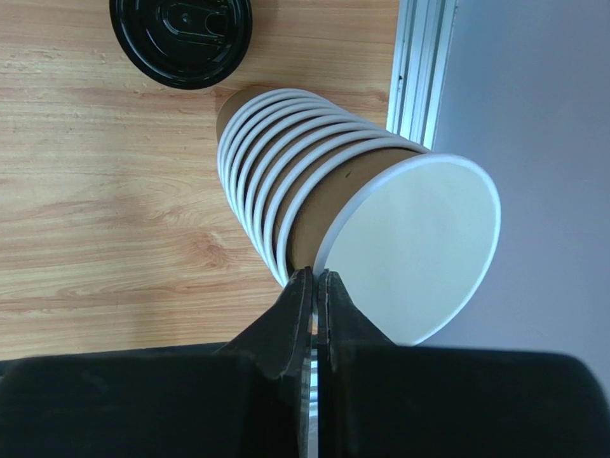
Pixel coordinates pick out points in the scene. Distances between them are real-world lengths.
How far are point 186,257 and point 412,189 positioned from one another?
0.882 ft

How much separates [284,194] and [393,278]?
6.5cm

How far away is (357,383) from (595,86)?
271mm

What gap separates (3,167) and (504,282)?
1.339ft

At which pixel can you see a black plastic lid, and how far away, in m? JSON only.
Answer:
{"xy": [180, 28], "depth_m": 0.282}

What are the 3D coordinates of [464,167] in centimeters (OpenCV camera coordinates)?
(6.0, -2.3, 15.1)

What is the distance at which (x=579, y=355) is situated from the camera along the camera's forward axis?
0.828 ft

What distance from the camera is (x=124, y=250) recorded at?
378 millimetres

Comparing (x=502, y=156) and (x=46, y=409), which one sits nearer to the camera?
(x=46, y=409)

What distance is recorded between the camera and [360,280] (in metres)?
0.190

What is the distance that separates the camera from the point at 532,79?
27.3 cm

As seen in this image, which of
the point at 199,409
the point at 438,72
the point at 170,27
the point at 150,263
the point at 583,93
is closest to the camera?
the point at 199,409

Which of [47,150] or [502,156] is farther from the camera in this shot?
[47,150]

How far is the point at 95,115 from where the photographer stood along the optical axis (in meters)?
0.323

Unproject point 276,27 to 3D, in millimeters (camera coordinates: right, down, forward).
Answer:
(-22, -154, 313)

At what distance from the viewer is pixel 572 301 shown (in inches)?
10.01

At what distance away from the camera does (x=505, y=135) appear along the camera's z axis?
303 mm

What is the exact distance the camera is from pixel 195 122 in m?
0.337
